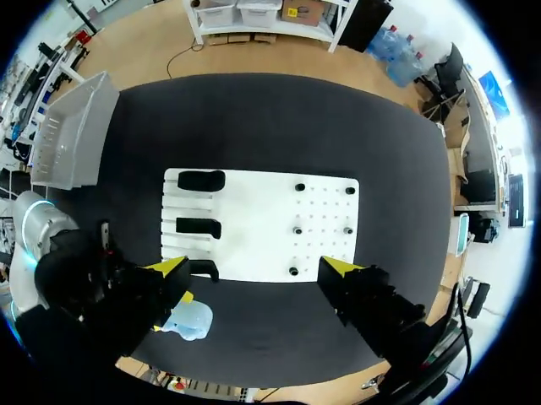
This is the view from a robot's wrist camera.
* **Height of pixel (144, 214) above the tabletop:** 0 mm.
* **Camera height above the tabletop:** 250 mm.
